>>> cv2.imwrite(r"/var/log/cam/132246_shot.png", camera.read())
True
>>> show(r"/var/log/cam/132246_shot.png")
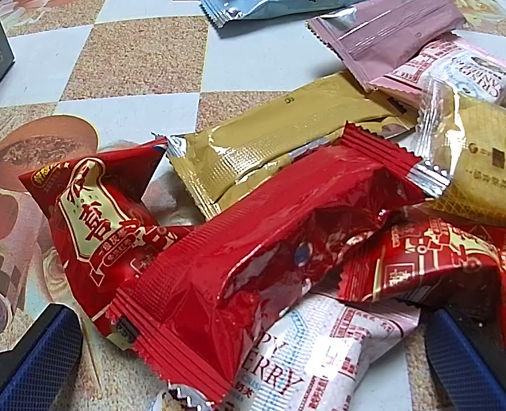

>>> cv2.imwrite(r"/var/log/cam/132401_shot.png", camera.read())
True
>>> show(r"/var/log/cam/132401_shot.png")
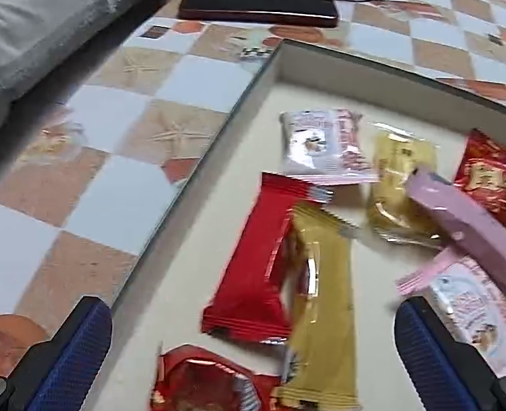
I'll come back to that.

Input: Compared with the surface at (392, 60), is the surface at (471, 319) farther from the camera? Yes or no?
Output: No.
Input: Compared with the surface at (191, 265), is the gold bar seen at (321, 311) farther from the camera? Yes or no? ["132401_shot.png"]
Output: No.
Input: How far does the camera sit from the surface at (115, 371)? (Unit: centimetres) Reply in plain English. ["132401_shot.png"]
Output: 16.7 centimeters or so.
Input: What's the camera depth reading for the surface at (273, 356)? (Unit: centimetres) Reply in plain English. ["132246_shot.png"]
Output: Around 8.7 centimeters.
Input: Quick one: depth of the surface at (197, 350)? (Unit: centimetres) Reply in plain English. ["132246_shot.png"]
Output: I'd estimate 7.7 centimeters.
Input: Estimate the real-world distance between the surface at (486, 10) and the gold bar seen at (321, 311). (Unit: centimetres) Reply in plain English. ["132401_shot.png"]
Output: About 51.5 centimeters apart.
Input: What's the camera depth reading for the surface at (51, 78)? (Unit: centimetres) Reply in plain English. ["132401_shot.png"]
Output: I'd estimate 101.6 centimeters.
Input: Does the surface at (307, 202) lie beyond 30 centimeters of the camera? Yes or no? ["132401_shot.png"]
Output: No.
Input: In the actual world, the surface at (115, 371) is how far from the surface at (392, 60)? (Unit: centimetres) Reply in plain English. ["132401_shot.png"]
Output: approx 32.9 centimeters
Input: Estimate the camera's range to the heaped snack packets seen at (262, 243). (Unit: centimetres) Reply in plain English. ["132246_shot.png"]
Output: Looks like 8.4 centimeters.
